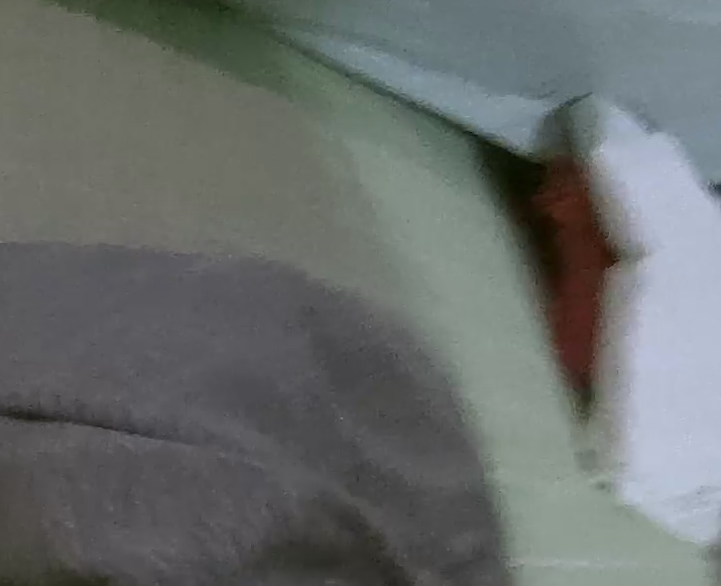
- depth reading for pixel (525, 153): 645 millimetres
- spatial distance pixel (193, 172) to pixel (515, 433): 225 millimetres
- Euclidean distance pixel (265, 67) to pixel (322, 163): 83 millimetres
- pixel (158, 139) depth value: 347 millimetres
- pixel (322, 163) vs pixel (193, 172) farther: pixel (322, 163)
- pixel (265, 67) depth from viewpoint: 462 millimetres
